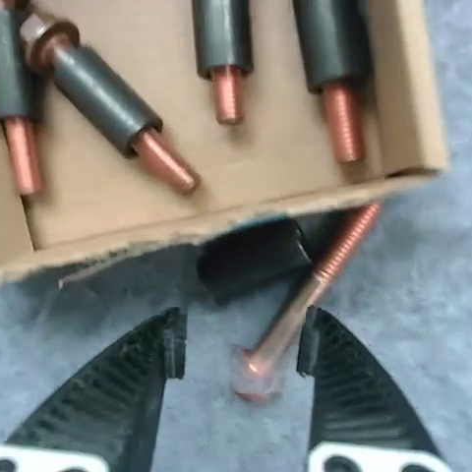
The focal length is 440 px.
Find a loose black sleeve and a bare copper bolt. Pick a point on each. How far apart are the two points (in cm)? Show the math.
Loose black sleeve: at (251, 258), depth ≈ 13.7 cm
Bare copper bolt: at (310, 295), depth ≈ 14.0 cm
Difference across the image ≈ 2.2 cm
Depth difference = 14.0 − 13.7 = 0.3 cm
Distance = √(difference across the image² + depth difference²) = √(2.2² + 0.3²) = 2.2 cm
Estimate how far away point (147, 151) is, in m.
0.144
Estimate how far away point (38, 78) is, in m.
0.163
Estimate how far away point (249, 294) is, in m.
0.154
